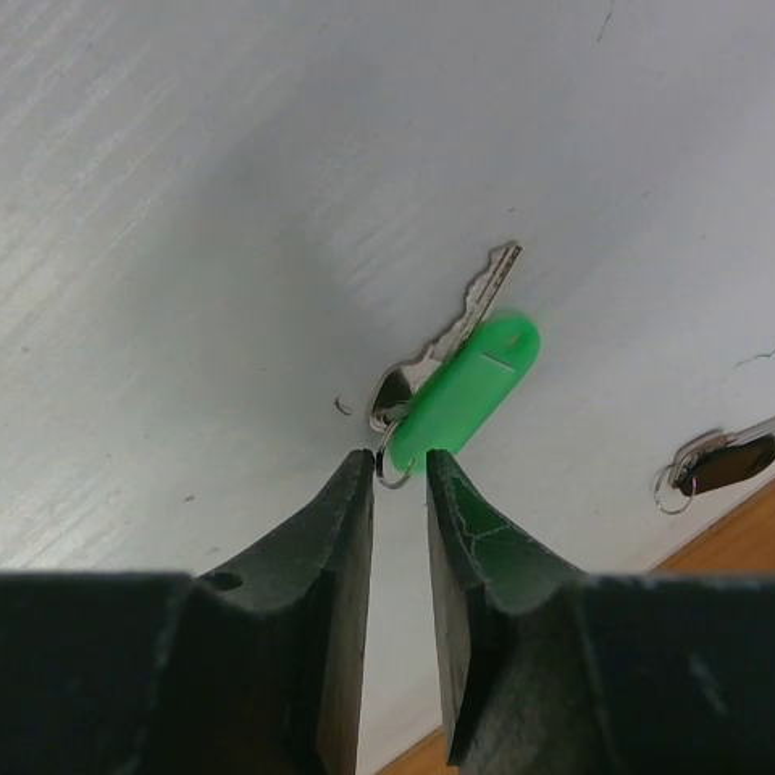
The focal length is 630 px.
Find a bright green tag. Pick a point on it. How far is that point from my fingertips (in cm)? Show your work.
Where the fingertips would meet: at (400, 461), depth: about 14.9 cm
Bright green tag: at (467, 388), depth: about 14.9 cm
Ahead = object depth - fingertip depth = 14.9 - 14.9 = 0.0 cm
Right of the fingertips: about 1.6 cm
Down from the fingertips: about -1.7 cm
Total distance = sqrt(ahead^2 + right^2 + down^2) = sqrt(0.0^2 + 1.6^2 + (-1.7)^2) = 2.3 cm
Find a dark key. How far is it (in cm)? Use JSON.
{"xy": [725, 467], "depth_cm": 22.4}
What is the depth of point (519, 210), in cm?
12.7
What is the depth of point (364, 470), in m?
0.125
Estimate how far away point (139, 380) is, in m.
0.119
